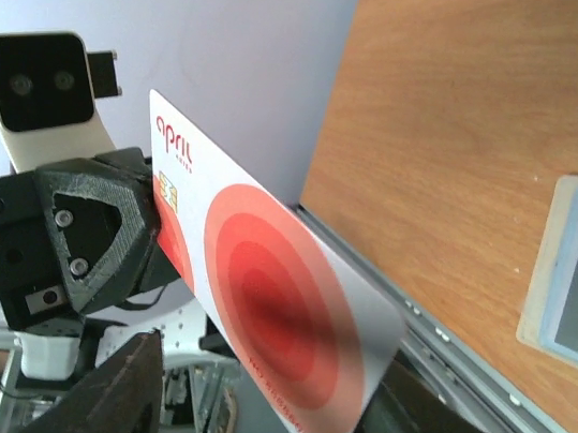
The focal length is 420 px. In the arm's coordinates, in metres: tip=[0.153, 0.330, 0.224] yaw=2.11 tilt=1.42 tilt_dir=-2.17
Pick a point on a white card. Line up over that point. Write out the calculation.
White card: pixel (315, 334)
Where the gripper would land: (259, 356)
Offset right in the image ~ 0.023 m
Offset up in the image ~ -0.004 m
Image right, in the arm's axes = (cos(yaw), sin(yaw)) = (cos(2.11), sin(2.11)) = (-0.513, 0.858)
Image up, in the arm's axes = (-sin(yaw), cos(yaw)) = (-0.858, -0.513)
Move = offset right * image right + offset up * image up = 0.023 * (-0.513, 0.858) + (-0.004) * (-0.858, -0.513) = (-0.008, 0.022) m
Goal = tip + move = (0.153, 0.330) + (-0.008, 0.022) = (0.145, 0.352) m
Length of the move = sqrt((-0.008)**2 + 0.022**2) = 0.023 m
Lined up already (within 0.02 m)? 0.023 >= 0.02, so no
